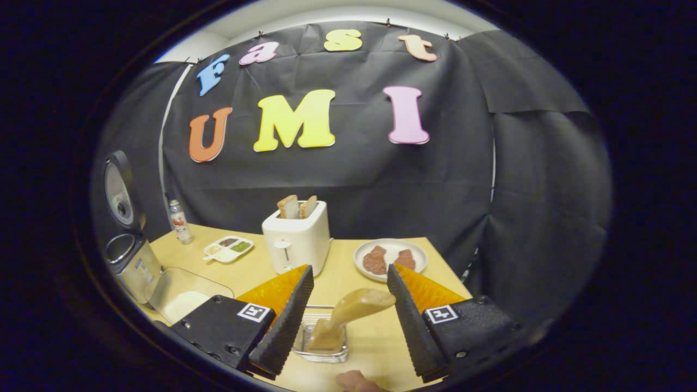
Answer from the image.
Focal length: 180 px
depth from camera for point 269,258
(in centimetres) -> around 46.8 cm
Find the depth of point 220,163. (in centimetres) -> around 64.4 cm
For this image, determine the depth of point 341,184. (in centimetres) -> around 67.7 cm
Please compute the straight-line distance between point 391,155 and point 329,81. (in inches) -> around 18.8 in
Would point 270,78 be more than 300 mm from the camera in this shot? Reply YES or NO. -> YES
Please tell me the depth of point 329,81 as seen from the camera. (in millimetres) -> around 609 mm
